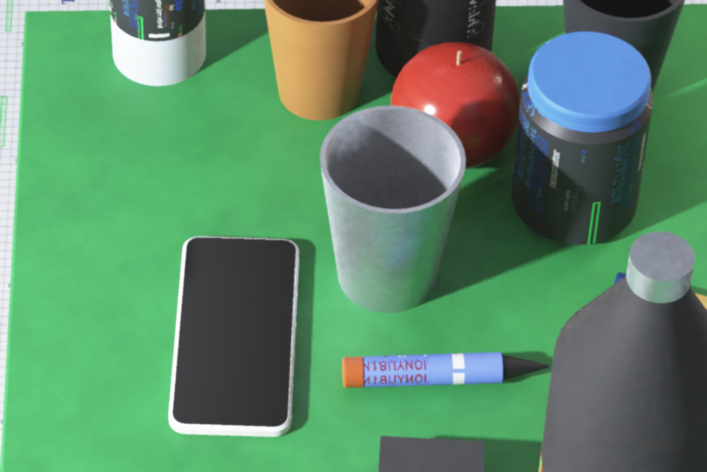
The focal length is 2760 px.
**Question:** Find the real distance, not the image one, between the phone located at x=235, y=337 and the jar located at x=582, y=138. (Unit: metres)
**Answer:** Just about 0.23 m.

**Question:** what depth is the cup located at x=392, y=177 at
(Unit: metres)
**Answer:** Its depth is about 1.65 m.

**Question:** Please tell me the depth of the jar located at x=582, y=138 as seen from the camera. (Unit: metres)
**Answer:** Around 1.61 m.

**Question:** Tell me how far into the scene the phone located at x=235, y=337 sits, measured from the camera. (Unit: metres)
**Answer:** Roughly 1.62 m from the viewpoint.

